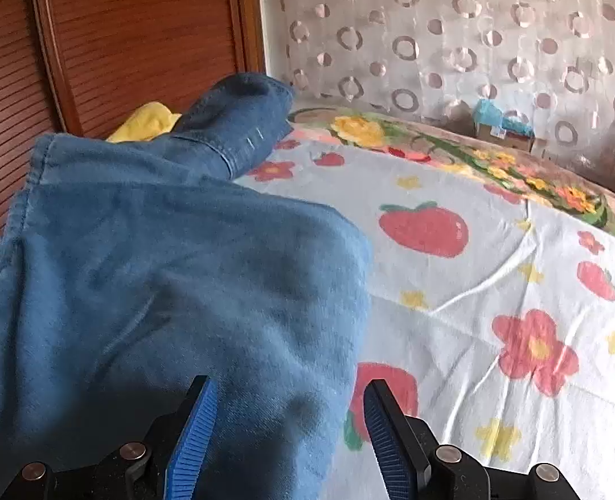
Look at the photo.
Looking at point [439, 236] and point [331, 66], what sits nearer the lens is point [439, 236].
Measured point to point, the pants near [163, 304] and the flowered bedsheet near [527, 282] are 9.8 inches apart.
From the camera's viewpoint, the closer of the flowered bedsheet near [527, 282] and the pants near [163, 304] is the pants.
